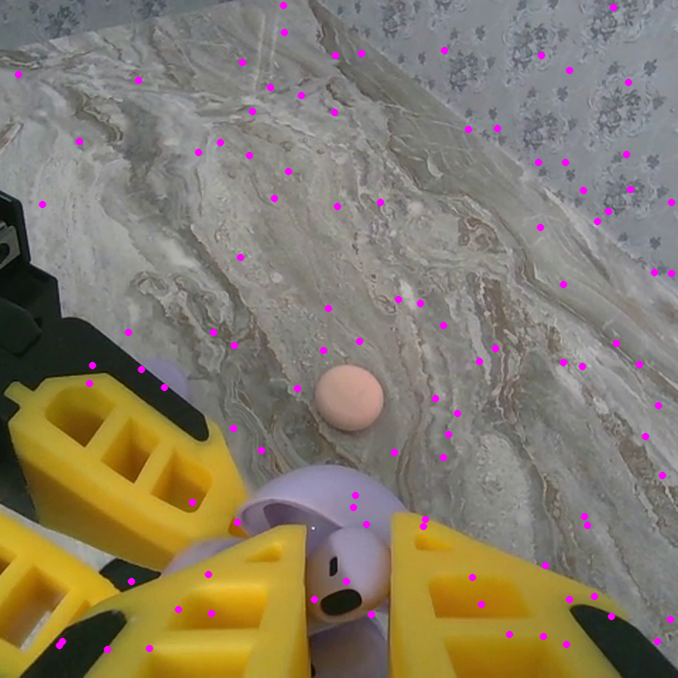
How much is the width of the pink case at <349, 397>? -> ~1.9 in
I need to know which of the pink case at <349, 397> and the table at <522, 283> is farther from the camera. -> the table
